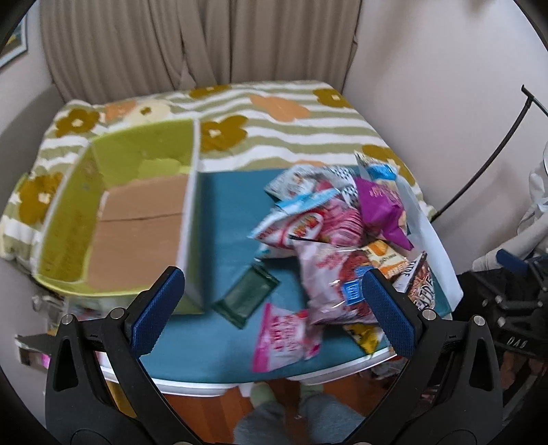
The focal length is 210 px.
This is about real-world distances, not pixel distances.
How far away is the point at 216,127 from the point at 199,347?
82.3 centimetres

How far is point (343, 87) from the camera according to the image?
1.380m

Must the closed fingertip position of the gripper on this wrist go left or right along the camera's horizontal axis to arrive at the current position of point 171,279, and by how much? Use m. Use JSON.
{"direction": "left", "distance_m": 0.053}

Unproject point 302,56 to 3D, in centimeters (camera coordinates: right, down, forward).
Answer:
(20.8, -114.2, 124.1)

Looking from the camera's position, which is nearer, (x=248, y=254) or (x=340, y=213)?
(x=340, y=213)

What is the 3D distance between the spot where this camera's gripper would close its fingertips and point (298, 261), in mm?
210

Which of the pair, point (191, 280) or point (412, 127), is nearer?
point (191, 280)

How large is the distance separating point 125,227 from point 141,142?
0.173 m

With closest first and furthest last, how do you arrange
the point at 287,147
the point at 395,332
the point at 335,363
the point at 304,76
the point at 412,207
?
the point at 395,332, the point at 335,363, the point at 412,207, the point at 287,147, the point at 304,76

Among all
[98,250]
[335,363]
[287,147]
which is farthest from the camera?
[287,147]

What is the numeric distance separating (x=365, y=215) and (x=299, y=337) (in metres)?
0.187

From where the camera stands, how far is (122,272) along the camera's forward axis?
0.277m

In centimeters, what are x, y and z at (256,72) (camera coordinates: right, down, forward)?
(-13.1, -100.1, 127.3)

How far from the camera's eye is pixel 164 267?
0.295m

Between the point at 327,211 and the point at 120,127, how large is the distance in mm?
1123

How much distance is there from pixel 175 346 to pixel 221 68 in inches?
60.40

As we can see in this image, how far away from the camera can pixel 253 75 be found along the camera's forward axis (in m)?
1.289

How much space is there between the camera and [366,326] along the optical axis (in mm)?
235

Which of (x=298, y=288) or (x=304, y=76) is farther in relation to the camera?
(x=304, y=76)

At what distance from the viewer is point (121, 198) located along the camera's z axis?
0.359 meters

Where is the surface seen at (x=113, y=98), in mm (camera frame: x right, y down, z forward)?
(-1189, -834, 1047)

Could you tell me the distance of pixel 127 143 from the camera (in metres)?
0.340

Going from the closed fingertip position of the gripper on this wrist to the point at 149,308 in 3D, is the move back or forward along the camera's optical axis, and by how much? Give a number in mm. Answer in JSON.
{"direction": "back", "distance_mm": 58}

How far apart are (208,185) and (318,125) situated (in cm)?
71.5

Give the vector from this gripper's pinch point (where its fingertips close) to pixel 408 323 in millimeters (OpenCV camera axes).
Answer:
(54, 10, -67)

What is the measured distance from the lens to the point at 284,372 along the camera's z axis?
0.224 meters

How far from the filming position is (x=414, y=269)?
23.9cm
